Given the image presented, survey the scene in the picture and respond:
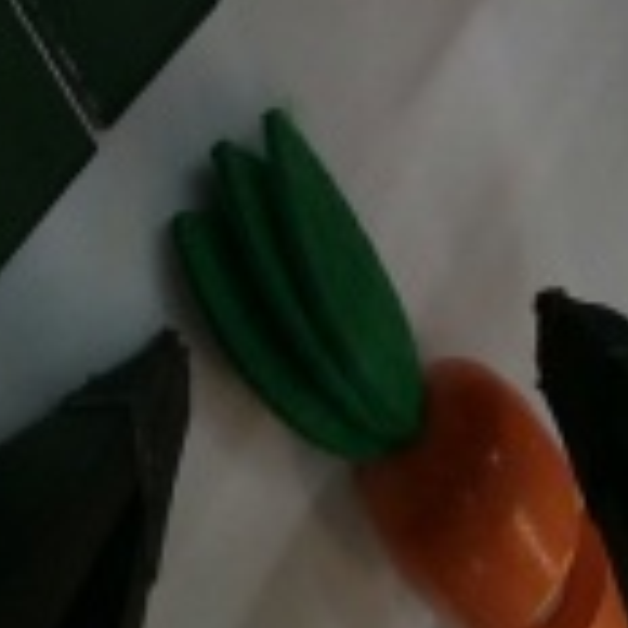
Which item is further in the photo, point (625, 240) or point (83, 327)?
point (625, 240)

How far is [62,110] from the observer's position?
0.320 ft

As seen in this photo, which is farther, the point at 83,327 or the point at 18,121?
the point at 83,327

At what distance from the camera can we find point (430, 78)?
0.183 m

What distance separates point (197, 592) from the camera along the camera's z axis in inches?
6.54

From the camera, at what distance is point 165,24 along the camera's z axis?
10.3cm

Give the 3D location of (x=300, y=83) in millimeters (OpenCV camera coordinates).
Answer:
(-3, -34, 163)

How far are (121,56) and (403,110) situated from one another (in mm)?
90

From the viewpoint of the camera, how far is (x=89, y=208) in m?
0.142

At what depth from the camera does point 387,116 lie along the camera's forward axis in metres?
0.177

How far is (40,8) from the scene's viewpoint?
9.4 cm

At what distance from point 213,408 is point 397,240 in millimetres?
50

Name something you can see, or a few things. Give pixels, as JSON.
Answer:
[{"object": "orange carrot", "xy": [522, 549]}]

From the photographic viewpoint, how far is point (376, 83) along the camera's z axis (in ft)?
0.570

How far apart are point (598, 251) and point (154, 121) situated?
13.4 cm

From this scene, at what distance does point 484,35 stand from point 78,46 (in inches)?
4.63

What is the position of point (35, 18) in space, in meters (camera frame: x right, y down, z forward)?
(-0.031, -0.025, 0.094)
